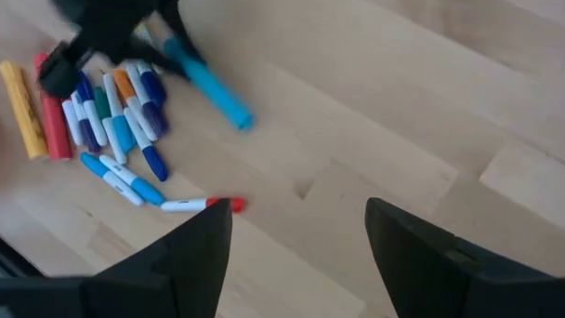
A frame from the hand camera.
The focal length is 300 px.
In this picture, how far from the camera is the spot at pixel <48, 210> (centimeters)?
That's 33.7 centimeters.
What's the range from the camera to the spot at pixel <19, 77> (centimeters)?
I'd say 34.0 centimeters.
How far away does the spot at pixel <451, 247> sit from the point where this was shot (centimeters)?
It's roughly 6.9 centimeters from the lens.
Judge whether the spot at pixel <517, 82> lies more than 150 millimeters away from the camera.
yes
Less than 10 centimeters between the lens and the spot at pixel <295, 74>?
no
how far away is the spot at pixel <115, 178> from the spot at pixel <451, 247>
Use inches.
It's about 12.5 inches.
